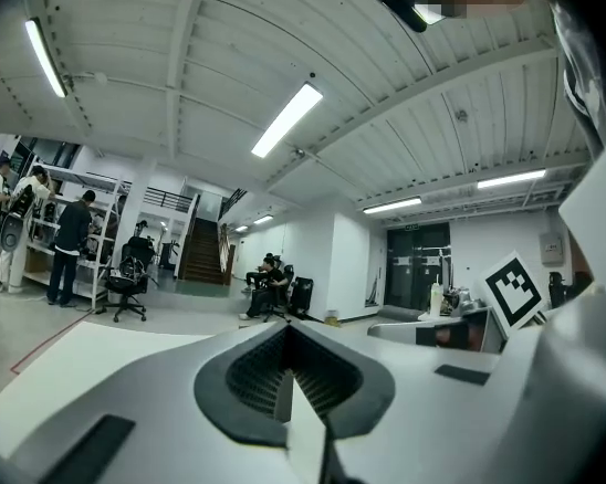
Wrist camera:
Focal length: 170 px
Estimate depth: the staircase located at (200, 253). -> Around 424.0 cm.
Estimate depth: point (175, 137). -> Around 190.6 cm.
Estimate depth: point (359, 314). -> Around 391.2 cm.
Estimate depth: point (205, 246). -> Around 436.4 cm.
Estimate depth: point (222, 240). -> Around 459.2 cm.
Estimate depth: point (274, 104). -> Around 160.6 cm.
